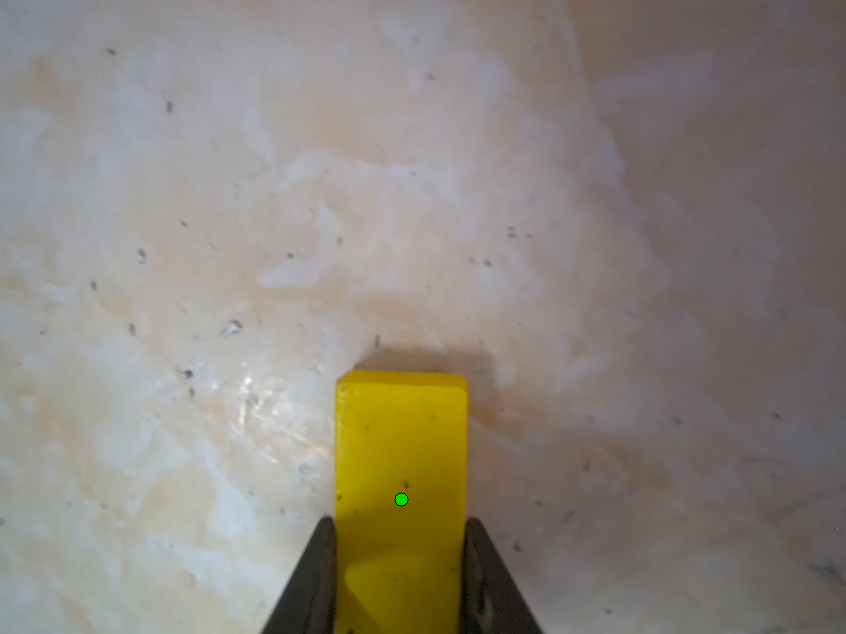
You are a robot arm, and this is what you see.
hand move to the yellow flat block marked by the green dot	right by 0.4 cm, up by 1.5 cm, forward by 0.1 cm
